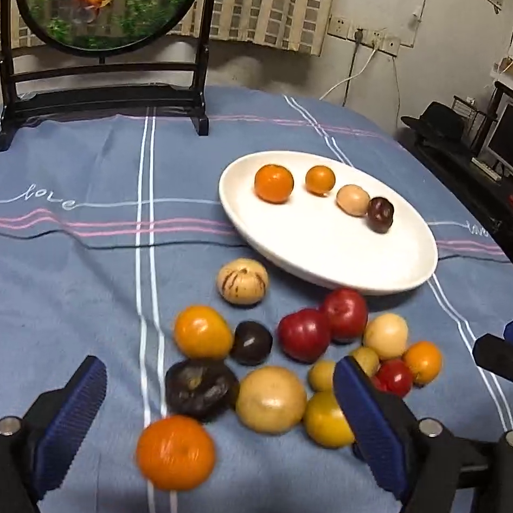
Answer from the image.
- An instruction says 'move ___ from the dark fruit at (252, 339) to reach the bright orange mandarin at (174, 454)' in the camera's view. Which word would make it wrong, right or left?
- right
- Which direction, left or right as seen in the image, should the bright orange mandarin at (174, 454) be nudged to get it closer to the dark fruit at (252, 339)?
- right
- With y pointing up, when moving the mouse from the dark fruit at (252, 339) to the bright orange mandarin at (174, 454), is the vertical offset negative or positive?
- negative
